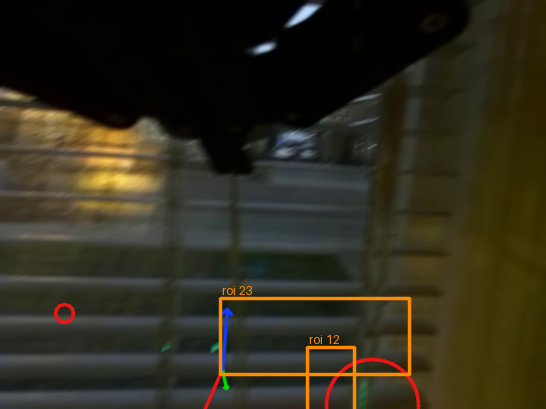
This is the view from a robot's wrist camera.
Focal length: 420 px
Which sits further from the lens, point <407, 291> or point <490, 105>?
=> Point <407, 291>
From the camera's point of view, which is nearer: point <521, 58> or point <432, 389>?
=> Point <521, 58>
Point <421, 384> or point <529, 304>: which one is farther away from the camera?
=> Point <421, 384>
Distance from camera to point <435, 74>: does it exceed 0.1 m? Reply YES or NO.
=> YES
